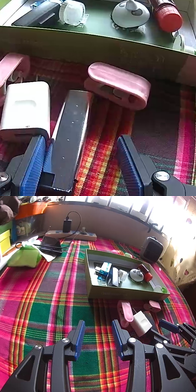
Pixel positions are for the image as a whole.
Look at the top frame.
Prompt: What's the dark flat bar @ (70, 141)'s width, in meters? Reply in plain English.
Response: From the image, the width of the dark flat bar @ (70, 141) is estimated at 0.021m.

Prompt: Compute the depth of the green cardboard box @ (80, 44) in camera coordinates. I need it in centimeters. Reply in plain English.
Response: Seen from the camera, the green cardboard box @ (80, 44) lies at a depth of 15.1cm.

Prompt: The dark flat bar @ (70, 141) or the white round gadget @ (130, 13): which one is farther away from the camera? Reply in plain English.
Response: Between the dark flat bar @ (70, 141) and the white round gadget @ (130, 13), the more distant from the lens is the white round gadget.

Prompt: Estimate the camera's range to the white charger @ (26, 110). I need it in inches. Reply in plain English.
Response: From where the picture was taken, the white charger @ (26, 110) is about 4.8in away.

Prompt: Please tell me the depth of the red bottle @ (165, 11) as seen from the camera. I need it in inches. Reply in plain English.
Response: The range from the camera to the red bottle @ (165, 11) is 7.0in.

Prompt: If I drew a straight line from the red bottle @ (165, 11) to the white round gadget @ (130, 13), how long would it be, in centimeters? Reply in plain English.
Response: Taking depth into account, the red bottle @ (165, 11) and the white round gadget @ (130, 13) are 3.9cm apart.

